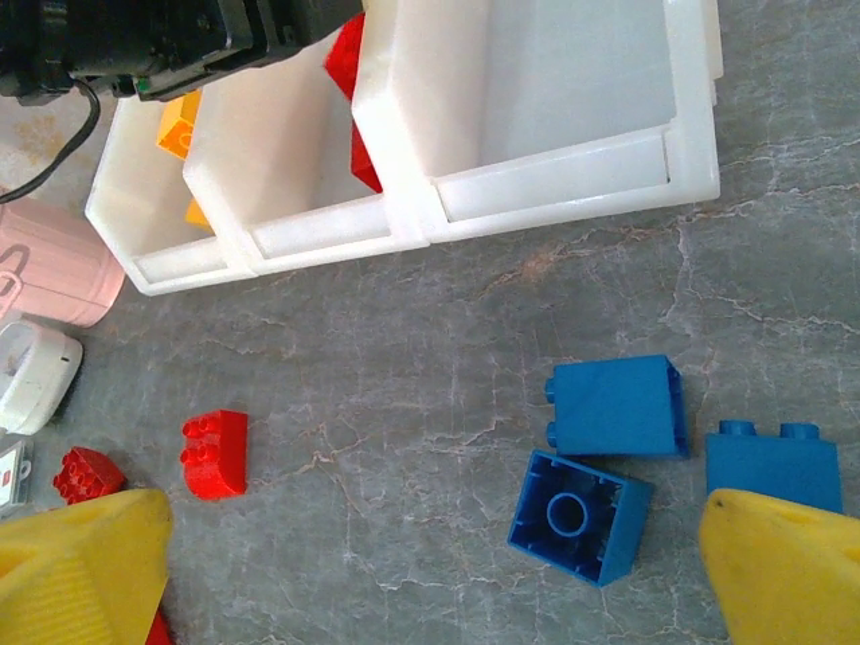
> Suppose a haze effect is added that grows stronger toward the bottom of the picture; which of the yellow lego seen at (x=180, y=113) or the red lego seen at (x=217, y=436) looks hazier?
The red lego.
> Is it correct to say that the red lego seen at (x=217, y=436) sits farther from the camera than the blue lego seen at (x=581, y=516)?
Yes.
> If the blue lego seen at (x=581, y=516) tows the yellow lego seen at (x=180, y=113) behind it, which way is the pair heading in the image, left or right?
Right.
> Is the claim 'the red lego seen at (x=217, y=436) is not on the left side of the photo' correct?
No.
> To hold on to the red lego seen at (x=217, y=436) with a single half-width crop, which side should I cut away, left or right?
Right.
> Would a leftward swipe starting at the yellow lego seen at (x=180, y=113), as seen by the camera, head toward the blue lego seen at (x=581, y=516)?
No.
